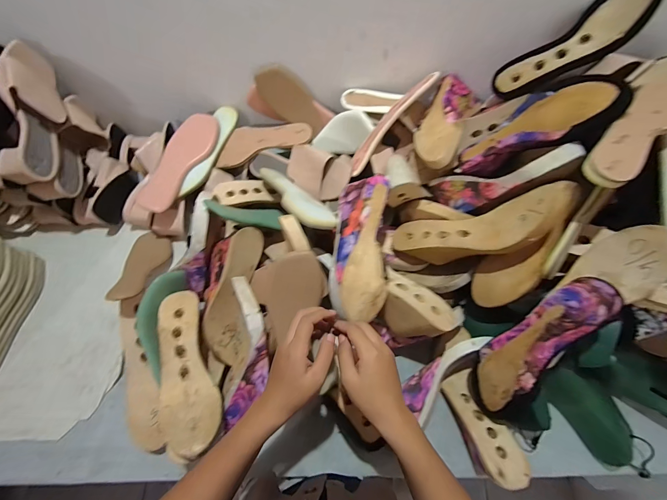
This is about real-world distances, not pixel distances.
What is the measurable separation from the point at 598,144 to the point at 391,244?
0.318 m

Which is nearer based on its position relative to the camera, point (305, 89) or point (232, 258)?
point (232, 258)

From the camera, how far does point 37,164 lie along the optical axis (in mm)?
518

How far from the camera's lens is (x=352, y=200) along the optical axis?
0.500m

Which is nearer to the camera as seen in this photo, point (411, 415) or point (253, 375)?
point (411, 415)

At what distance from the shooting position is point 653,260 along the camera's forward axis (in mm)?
393

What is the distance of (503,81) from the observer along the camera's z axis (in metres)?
0.550

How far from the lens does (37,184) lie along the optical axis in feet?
1.816

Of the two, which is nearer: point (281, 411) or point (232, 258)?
point (281, 411)

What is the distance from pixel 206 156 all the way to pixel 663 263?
0.757m

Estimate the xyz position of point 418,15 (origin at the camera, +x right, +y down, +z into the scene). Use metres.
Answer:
(0.138, -0.379, 0.496)

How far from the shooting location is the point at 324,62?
581mm

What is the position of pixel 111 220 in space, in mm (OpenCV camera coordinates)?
(-453, -61, 626)

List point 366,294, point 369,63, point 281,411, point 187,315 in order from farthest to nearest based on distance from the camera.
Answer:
point 369,63, point 187,315, point 366,294, point 281,411

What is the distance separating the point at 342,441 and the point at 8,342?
2.048 ft

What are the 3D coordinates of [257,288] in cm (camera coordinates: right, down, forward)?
(-13.5, 6.9, 54.4)

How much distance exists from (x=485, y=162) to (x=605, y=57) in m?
0.237

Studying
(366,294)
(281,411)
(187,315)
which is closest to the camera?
(281,411)

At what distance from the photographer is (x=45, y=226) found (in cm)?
66.8

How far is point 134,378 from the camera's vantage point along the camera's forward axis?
0.512 metres

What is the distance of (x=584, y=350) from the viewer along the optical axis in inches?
18.53

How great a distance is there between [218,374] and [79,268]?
15.21 inches

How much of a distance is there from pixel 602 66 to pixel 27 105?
0.940m
